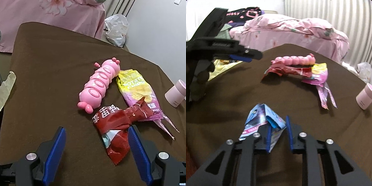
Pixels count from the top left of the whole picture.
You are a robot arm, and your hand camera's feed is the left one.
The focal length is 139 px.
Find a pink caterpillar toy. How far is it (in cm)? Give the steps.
Location: (100, 87)
Endpoints: (89, 78), (107, 88)
Span in the image = sqrt((107 - 89)**2 + (88 - 78)**2) = 21 px
Real span ~ 3.2 cm
Depth = focal length * real span / span in the image = 139 * 3.2 / 21 = 21.2 cm
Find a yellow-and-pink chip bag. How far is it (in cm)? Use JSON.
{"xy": [138, 92], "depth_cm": 25.0}
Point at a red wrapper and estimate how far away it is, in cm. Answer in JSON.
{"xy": [115, 130], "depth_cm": 16.1}
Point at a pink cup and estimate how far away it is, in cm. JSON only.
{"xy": [177, 93], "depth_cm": 33.5}
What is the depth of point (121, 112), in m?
0.172
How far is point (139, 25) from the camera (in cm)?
157.9
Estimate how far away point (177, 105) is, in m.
0.352
